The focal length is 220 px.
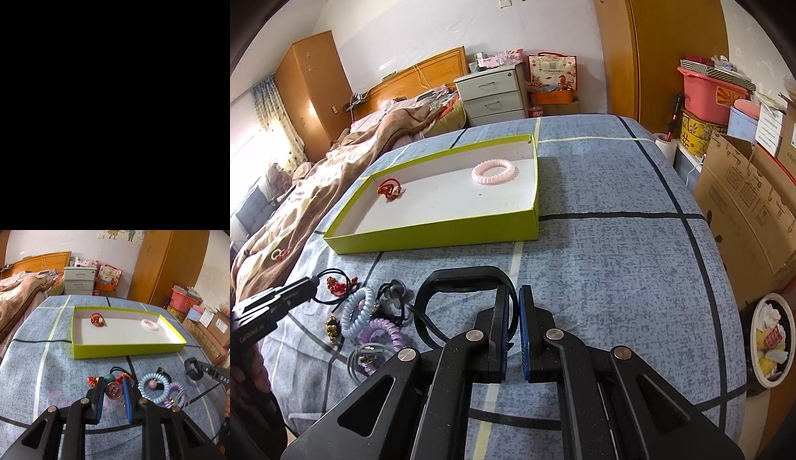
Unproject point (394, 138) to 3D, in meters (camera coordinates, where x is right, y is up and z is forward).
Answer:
(-0.483, 0.409, 0.738)

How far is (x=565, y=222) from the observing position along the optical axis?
0.184 meters

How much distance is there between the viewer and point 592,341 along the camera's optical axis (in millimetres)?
116

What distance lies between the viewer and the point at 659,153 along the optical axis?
0.230m

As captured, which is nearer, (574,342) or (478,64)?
(574,342)

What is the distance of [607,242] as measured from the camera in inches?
6.30

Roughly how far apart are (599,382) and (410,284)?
0.545ft

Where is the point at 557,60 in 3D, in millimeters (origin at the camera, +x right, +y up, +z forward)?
(315, 1226, 1111)

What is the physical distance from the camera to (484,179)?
0.245 m

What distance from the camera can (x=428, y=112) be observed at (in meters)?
1.158

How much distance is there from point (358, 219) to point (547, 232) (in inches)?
10.98

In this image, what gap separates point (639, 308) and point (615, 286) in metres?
0.024

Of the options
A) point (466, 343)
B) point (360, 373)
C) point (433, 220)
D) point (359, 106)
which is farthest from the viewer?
point (359, 106)

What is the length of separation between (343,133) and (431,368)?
2.488 metres

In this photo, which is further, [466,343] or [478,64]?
[478,64]

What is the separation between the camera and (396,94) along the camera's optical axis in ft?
4.878

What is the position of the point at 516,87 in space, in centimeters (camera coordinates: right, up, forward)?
(2.9, 89.4, 107.5)

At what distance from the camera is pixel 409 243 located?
19.3cm

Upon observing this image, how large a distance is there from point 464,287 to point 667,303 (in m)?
0.136

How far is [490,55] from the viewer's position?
4.104 feet

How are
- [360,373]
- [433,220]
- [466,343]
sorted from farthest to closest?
1. [433,220]
2. [360,373]
3. [466,343]

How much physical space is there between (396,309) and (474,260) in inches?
3.17

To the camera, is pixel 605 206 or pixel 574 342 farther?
pixel 605 206
